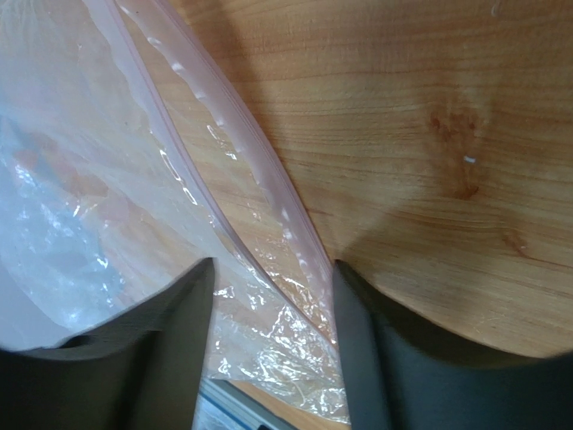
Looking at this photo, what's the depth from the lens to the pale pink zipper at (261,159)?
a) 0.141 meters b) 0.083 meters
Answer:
a) 0.141 meters
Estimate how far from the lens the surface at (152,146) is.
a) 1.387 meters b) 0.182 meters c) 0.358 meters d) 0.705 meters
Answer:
b) 0.182 meters
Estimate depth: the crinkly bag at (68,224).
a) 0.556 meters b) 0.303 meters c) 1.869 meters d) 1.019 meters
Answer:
b) 0.303 meters
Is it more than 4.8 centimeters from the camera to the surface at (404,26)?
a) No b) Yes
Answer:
b) Yes
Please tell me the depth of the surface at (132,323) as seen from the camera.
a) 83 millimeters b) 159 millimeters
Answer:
a) 83 millimeters
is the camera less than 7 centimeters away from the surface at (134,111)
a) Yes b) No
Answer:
b) No
